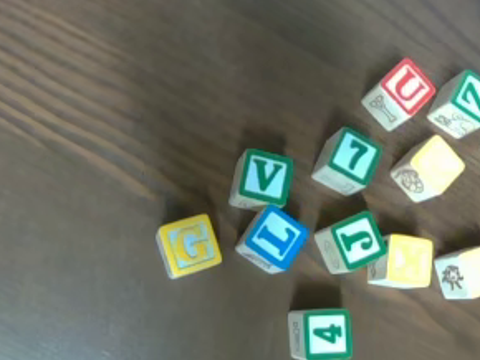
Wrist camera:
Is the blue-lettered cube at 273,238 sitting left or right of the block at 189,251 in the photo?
right
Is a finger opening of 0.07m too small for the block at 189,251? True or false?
False
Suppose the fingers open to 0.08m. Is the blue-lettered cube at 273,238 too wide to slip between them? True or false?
False
